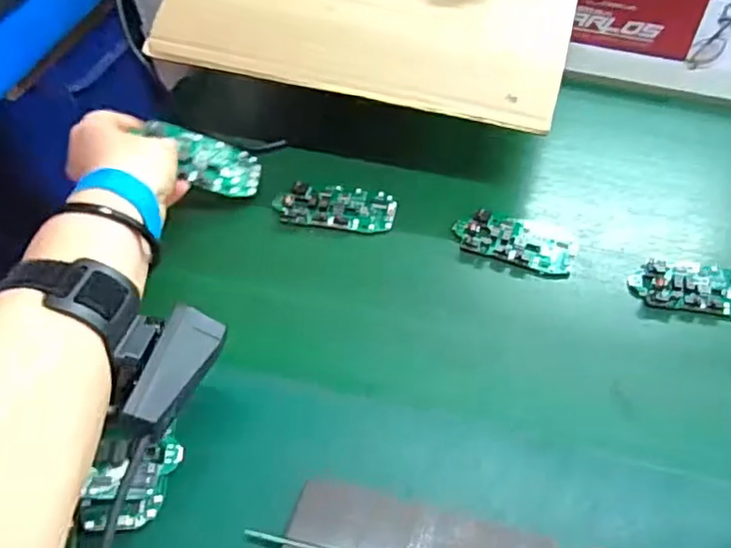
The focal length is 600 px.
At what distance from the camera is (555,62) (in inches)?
18.55

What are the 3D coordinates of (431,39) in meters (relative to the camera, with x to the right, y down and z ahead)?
(0.058, -0.192, 0.498)

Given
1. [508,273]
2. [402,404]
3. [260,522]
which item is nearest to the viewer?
[260,522]

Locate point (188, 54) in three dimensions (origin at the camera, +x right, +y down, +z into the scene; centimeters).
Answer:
(-13.8, -17.6, 51.6)

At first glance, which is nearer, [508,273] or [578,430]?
[578,430]

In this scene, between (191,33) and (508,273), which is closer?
(508,273)

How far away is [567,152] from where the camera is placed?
0.526 meters

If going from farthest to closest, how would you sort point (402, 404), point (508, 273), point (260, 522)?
point (508, 273)
point (402, 404)
point (260, 522)

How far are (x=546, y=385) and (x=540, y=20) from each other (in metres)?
0.305

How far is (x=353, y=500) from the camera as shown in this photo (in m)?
0.354

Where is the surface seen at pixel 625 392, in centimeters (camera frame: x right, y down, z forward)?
(18.2, 8.3, 39.3)

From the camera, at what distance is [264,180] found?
511mm

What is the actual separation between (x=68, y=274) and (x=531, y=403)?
0.280 metres

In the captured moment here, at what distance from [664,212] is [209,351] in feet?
1.256

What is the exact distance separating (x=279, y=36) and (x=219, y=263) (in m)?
0.202

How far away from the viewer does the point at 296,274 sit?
0.463m

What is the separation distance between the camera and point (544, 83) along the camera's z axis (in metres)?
0.464

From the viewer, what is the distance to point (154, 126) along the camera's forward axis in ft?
1.583

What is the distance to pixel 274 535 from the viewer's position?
338mm

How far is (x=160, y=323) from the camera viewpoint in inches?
13.35

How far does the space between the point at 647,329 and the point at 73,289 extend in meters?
0.369

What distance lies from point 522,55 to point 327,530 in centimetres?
38.2
